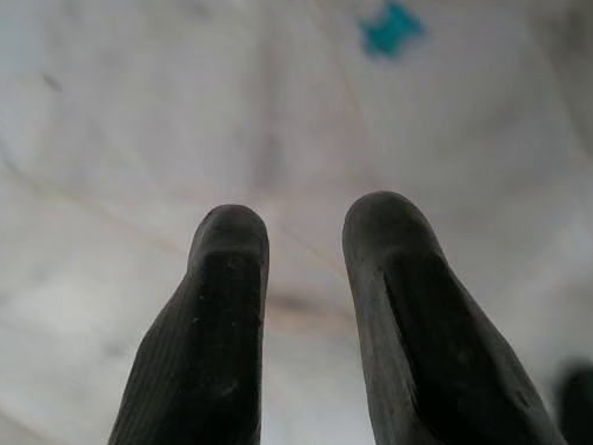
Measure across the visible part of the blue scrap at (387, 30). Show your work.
Real span ≈ 6.5 cm
Endpoints: (374, 16), (402, 47)
Apparent span = √((402 - 374)² + (47 - 16)²) = 42 px
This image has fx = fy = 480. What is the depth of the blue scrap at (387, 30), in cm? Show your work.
Distance = focal length · real span / apparent span = 480 · 6.5 / 42 = 74.3 cm
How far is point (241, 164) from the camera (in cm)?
70.9
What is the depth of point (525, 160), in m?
0.737
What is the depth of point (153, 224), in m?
0.707
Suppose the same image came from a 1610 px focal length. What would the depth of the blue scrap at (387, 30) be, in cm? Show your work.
Distance = focal length · real span / apparent span = 1610 · 6.5 / 42 = 249.2 cm
